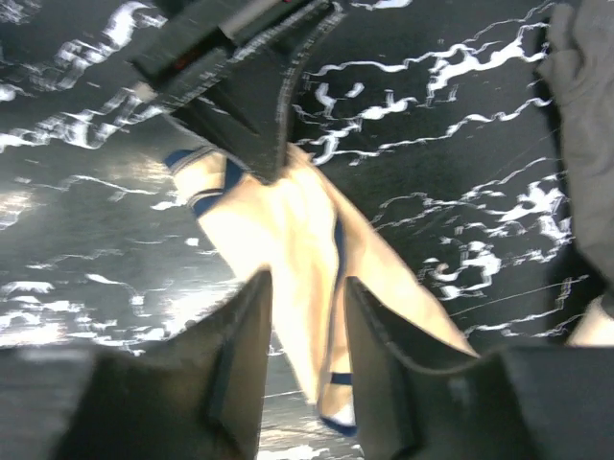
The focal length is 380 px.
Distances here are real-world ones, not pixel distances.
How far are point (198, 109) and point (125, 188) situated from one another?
0.363ft

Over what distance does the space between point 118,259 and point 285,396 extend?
0.151 meters

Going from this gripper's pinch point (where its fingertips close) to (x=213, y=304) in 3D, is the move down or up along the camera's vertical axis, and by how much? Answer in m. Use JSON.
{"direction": "down", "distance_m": 0.029}

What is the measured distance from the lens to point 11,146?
268 millimetres

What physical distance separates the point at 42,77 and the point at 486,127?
0.309 metres

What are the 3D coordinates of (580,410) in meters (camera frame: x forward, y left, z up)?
(0.030, -0.022, -0.014)

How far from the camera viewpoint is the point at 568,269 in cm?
24.0

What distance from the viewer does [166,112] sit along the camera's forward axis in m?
0.178

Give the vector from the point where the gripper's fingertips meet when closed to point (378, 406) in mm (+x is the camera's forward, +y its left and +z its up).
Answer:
(-87, -13, -9)

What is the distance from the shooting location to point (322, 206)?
0.233 metres

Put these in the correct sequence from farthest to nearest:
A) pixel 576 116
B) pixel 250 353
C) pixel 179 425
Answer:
1. pixel 576 116
2. pixel 250 353
3. pixel 179 425

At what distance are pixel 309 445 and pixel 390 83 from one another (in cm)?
24.9

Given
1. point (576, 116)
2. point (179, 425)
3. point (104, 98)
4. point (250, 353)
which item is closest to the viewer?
point (179, 425)

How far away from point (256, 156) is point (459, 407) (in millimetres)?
190

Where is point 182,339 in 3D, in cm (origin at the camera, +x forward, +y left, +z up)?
(8.3, 2.9, -2.4)

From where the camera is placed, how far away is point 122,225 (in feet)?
0.862

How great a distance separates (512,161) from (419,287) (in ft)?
0.334

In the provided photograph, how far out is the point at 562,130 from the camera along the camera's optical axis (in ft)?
0.761

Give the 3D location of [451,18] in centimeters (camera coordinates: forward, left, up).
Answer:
(24.2, -9.2, 14.1)

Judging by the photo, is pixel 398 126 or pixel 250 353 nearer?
pixel 250 353

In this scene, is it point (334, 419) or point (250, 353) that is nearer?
point (250, 353)

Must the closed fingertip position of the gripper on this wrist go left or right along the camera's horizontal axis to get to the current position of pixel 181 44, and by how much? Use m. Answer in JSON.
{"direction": "left", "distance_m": 0.050}

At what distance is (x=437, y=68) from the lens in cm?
24.4

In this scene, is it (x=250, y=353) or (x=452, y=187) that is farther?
(x=452, y=187)

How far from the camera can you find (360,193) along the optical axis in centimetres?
24.9

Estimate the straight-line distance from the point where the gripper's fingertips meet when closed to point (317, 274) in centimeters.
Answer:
9.1

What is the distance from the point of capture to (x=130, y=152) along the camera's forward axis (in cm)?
26.1
